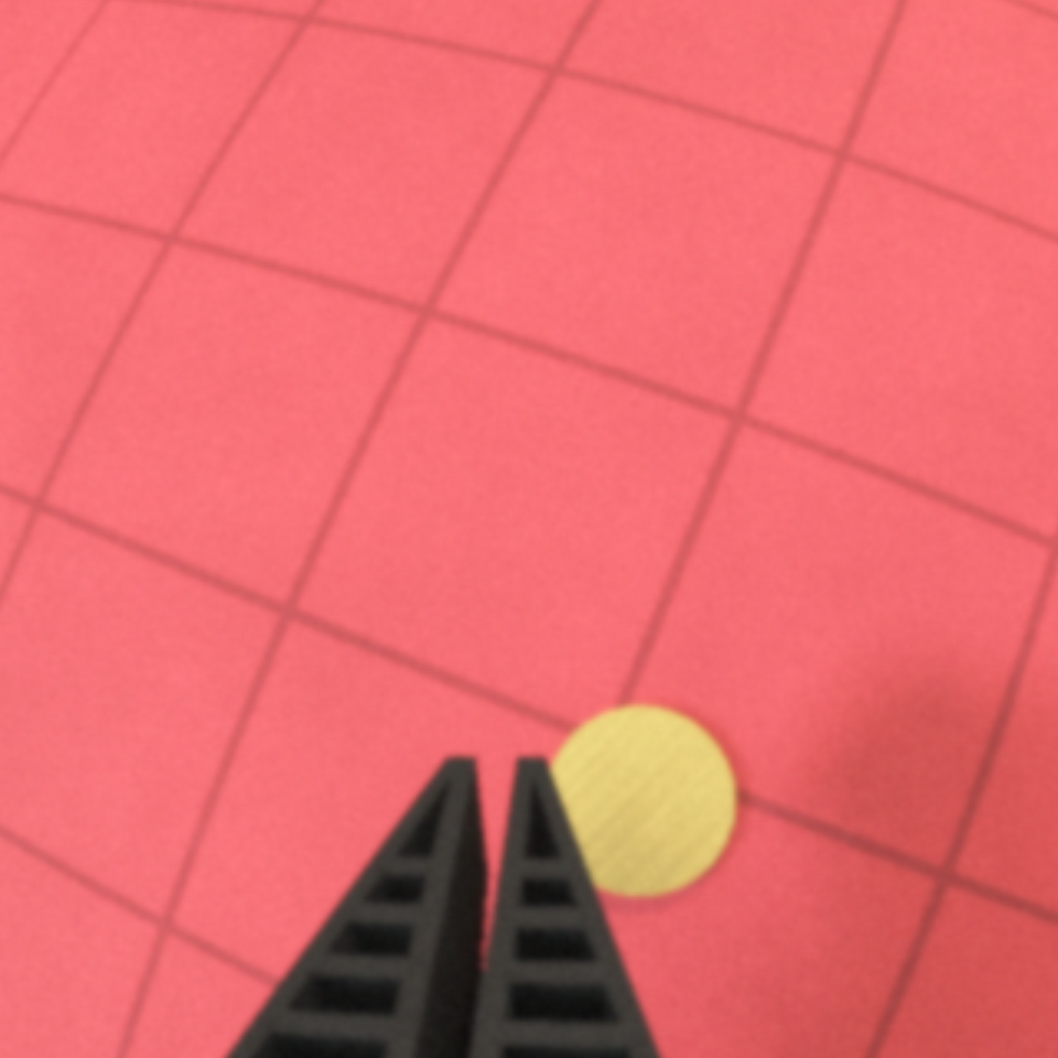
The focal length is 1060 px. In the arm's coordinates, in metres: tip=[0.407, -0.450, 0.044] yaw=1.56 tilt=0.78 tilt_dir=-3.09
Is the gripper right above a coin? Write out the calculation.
Coin: pixel (646, 798)
Where the gripper would land if lowered straight down: (549, 814)
Error right in the picture ≈ 0.012 m
Error up in the picture ≈ 0.003 m
Picture right, in the arm's axes = (cos(yaw), sin(yaw)) = (cos(1.56), sin(1.56)) = (0.011, 1.000)
Picture up, in the arm's axes = (-sin(yaw), cos(yaw)) = (-1.000, 0.011)
Move = error right × picture right + error up × picture up = 0.012 × (0.011, 1.000) + 0.003 × (-1.000, 0.011) = (-0.003, 0.012) m
New position = tip + move = (0.407, -0.450) + (-0.003, 0.012) = (0.404, -0.438) m
Distance to move = √((-0.003)² + 0.012²) = 0.012 m
Lined up (within 0.02 m)? 0.012 < 0.02, so yes
